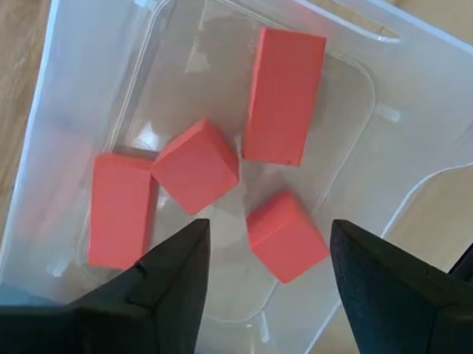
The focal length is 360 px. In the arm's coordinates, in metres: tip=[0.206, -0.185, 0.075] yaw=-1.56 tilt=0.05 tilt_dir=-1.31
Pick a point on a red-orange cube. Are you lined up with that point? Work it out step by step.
Red-orange cube: pixel (289, 245)
Spot straight below the gripper: (257, 166)
Offset right in the picture ≈ 0.015 m
Offset up in the picture ≈ -0.037 m
Picture right, in the arm's axes = (cos(yaw), sin(yaw)) = (cos(-1.56), sin(-1.56)) = (0.011, -1.000)
Picture up, in the arm's axes = (-sin(yaw), cos(yaw)) = (1.000, 0.011)
Move = offset right × picture right + offset up × picture up = 0.015 × (0.011, -1.000) + (-0.037) × (1.000, 0.011) = (-0.037, -0.015) m
New position = tip + move = (0.206, -0.185) + (-0.037, -0.015) = (0.169, -0.200) m
Distance to move = √((-0.037)² + (-0.015)²) = 0.040 m
Lined up (within 0.02 m)? 0.040 ≥ 0.02, so no
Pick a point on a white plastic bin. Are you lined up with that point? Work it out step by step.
White plastic bin: pixel (153, 31)
Spot straight below the gripper: (257, 166)
Offset right in the picture ≈ -0.049 m
Offset up in the picture ≈ 0.063 m
Picture right, in the arm's axes = (cos(yaw), sin(yaw)) = (cos(-1.56), sin(-1.56)) = (0.011, -1.000)
Picture up, in the arm's axes = (-sin(yaw), cos(yaw)) = (1.000, 0.011)
Move = offset right × picture right + offset up × picture up = -0.049 × (0.011, -1.000) + 0.063 × (1.000, 0.011) = (0.062, 0.050) m
New position = tip + move = (0.206, -0.185) + (0.062, 0.050) = (0.268, -0.135) m
Distance to move = √(0.062² + 0.050²) = 0.080 m
Lined up (within 0.02 m)? 0.080 ≥ 0.02, so no
